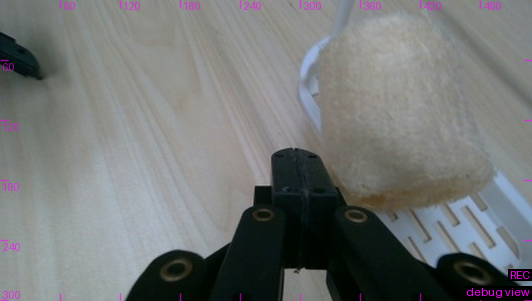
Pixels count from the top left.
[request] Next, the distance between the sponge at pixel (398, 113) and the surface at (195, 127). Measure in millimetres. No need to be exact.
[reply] Around 114 mm, point to point.
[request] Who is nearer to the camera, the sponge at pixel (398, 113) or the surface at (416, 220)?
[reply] The sponge at pixel (398, 113) is closer.
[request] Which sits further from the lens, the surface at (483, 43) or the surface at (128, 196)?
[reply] The surface at (483, 43).
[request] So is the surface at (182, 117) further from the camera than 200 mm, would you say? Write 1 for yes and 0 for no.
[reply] 0
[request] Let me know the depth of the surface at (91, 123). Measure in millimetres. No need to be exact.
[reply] It's about 172 mm away.
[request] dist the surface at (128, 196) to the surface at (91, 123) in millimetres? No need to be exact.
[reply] About 57 mm, straight-line.
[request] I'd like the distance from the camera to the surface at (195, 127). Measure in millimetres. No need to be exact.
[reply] Close to 168 mm.
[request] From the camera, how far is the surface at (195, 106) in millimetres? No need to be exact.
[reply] It's roughly 174 mm from the lens.
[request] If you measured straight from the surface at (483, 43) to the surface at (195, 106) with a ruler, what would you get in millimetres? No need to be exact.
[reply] Just about 201 mm.
